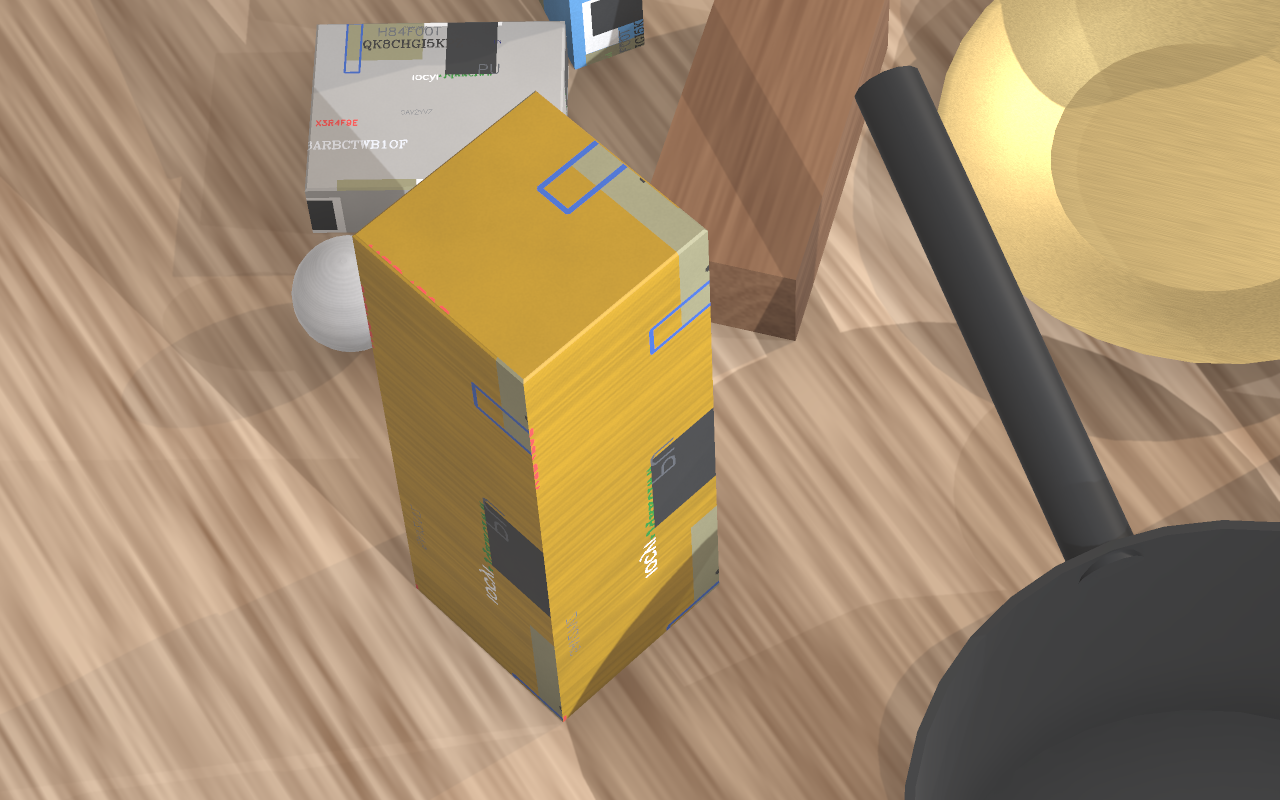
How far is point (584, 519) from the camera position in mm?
1051

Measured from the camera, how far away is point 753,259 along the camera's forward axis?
1.187 metres

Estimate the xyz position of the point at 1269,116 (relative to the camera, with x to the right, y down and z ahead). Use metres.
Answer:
(0.223, -0.101, 1.252)

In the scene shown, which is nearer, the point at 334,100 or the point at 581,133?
the point at 581,133

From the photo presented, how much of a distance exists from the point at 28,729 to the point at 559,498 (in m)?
0.224

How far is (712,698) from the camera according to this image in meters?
1.142

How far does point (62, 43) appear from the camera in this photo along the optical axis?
129.4cm

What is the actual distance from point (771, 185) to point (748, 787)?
0.212m

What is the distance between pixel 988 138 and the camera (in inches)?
48.78

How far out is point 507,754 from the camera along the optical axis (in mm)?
1134

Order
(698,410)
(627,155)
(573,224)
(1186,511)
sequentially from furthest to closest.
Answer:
1. (627,155)
2. (1186,511)
3. (698,410)
4. (573,224)

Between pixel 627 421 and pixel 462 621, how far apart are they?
0.148 m

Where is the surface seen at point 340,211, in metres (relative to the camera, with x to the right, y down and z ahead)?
(-0.105, -0.066, 1.233)

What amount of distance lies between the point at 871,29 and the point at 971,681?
294mm

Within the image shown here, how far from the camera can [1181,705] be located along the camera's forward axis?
3.697 ft

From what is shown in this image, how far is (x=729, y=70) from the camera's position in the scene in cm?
122.9

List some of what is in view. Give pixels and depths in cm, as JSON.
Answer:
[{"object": "block", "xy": [770, 146], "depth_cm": 121.1}]

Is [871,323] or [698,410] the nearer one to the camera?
[698,410]
